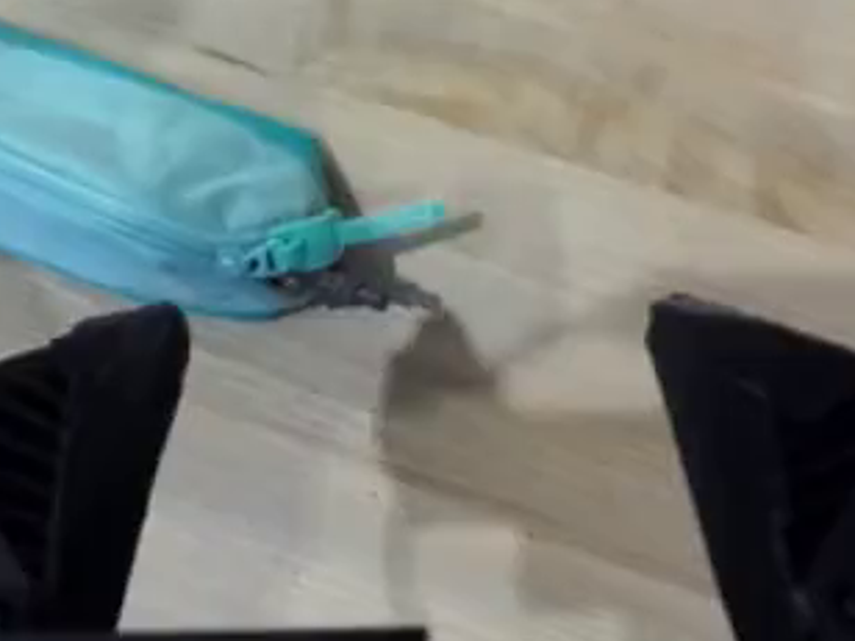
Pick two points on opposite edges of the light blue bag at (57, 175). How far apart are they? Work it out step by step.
Actual span ≈ 8.0 cm
Edges: (27, 260), (99, 59)
Apparent span = √((99 - 27)² + (260 - 59)²) = 214 px
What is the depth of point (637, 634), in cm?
37.1
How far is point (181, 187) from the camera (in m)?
0.330
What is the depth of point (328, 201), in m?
0.369
